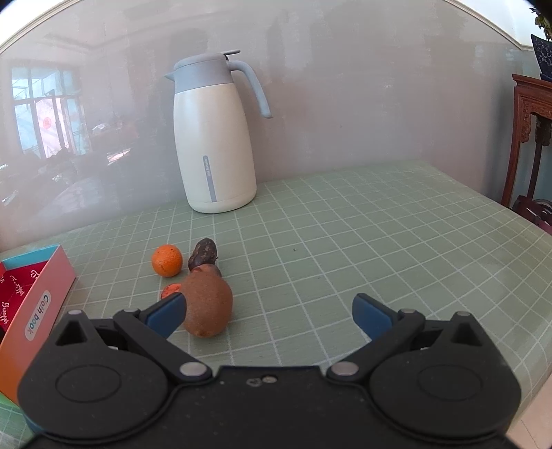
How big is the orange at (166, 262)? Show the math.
Physical size ≈ 3.8 cm
Endpoints: (166, 244), (166, 277)
Size in pixels = 277 - 244 = 33 px
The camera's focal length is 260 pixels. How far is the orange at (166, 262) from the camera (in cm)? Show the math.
Depth = focal length × physical size / size in pixels = 260 × 3.8 / 33 = 29.9 cm
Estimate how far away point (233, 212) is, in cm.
42.6
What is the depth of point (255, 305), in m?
0.245
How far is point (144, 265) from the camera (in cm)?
32.1
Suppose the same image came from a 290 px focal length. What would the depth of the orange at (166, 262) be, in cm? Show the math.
Depth = focal length × physical size / size in pixels = 290 × 3.8 / 33 = 33.4 cm
